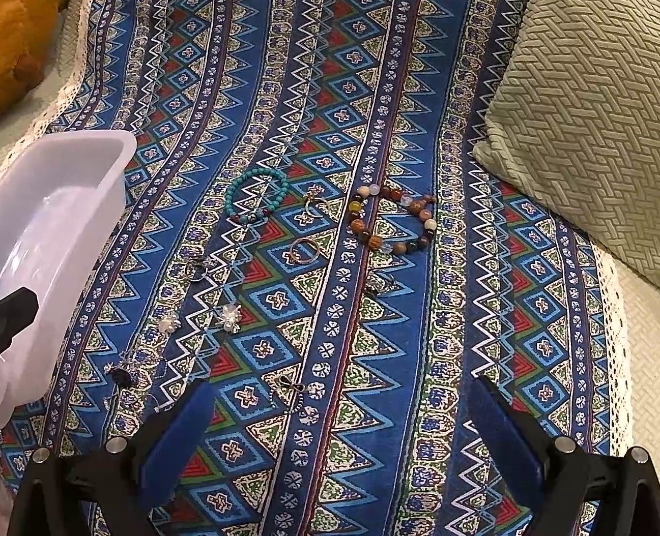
Input: Depth check: which is nearer the camera, point (480, 309) or point (435, 100)?
Output: point (480, 309)
Input: Please report the distance between the lens and point (461, 495).
Output: 0.141 metres
Input: Order point (200, 79) and point (579, 341) by distance to the camera: which is closest?
Output: point (579, 341)
Input: How far does the camera sit from point (116, 238)?
Output: 0.243 metres
Input: distance from camera to point (500, 271)?
Output: 0.224 metres
